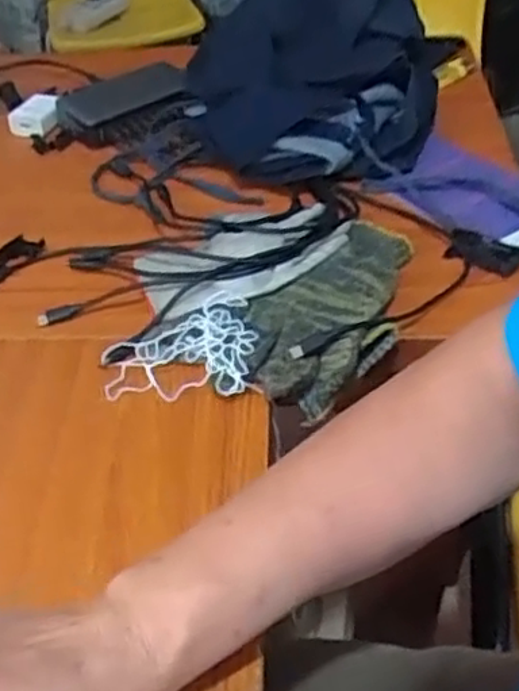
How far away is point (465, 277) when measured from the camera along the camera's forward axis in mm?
621

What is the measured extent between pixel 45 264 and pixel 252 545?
0.342 metres

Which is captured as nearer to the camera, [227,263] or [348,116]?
[227,263]

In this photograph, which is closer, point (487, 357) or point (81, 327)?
point (487, 357)

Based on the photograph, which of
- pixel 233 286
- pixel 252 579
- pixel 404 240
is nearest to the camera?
pixel 252 579

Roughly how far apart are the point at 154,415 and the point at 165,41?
172.8 cm

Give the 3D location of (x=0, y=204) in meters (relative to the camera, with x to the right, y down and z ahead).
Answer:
(-0.222, -0.120, 0.695)

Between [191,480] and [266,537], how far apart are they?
0.121 metres

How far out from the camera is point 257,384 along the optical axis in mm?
522

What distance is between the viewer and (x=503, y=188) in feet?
2.291

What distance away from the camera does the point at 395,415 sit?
1.321 feet

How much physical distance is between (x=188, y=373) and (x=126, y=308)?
8.1 centimetres

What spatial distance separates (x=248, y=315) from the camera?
55.6cm

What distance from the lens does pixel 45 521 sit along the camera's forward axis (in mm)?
456

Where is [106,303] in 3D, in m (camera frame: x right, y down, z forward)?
(-0.112, -0.030, 0.593)

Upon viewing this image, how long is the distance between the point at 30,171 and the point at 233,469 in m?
0.394

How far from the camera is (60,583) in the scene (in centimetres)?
42.7

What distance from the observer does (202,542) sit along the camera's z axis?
14.75 inches

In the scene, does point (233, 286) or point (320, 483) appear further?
point (233, 286)

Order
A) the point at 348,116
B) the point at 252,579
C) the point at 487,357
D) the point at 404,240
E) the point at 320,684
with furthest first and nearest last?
1. the point at 348,116
2. the point at 404,240
3. the point at 320,684
4. the point at 487,357
5. the point at 252,579

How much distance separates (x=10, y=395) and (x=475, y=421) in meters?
0.295

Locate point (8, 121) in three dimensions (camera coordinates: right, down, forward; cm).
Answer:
(-24.7, -22.0, 80.0)

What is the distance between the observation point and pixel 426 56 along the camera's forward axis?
0.885 metres
